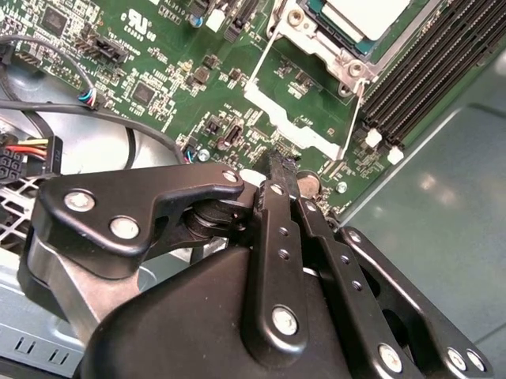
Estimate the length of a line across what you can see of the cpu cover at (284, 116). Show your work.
True span ≈ 7.9 cm
Endpoints: (247, 83), (333, 160)
Span in the image = sqrt((333 - 247)^2 + (160 - 83)^2) = 115 px
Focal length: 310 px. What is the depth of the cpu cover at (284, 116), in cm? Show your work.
Distance = focal length * true span / span in the image = 310 * 7.9 / 115 = 21.3 cm
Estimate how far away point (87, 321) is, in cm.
6.2
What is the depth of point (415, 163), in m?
0.205
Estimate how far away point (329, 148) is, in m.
0.212
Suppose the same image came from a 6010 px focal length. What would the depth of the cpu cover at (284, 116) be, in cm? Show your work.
Distance = focal length * true span / span in the image = 6010 * 7.9 / 115 = 412.9 cm
